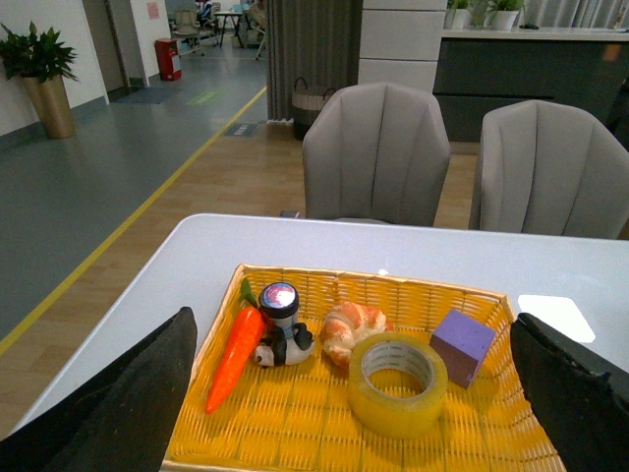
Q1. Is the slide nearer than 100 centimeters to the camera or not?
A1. No slide in view

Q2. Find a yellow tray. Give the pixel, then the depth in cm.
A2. (x=246, y=432), 41.8 centimeters

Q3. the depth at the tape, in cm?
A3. 47.3

